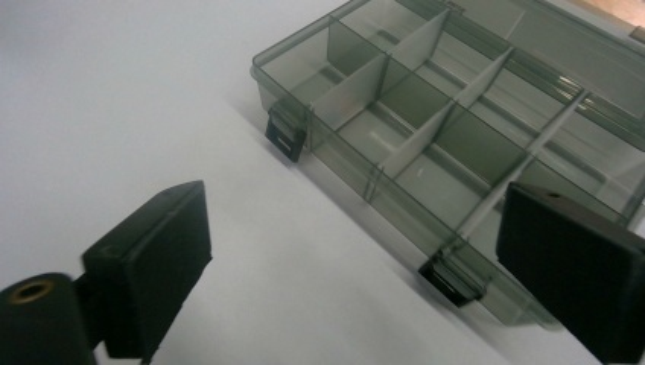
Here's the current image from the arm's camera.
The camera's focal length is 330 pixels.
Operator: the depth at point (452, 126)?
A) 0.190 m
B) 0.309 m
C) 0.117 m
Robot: A
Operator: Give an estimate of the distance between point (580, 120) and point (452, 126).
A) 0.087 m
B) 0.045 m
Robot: A
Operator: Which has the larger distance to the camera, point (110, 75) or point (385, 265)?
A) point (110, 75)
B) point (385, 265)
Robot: A
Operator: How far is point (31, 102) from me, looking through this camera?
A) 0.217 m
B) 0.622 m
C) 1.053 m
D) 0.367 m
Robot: A
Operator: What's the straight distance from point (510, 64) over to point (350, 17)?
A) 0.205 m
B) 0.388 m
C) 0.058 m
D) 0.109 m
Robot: D
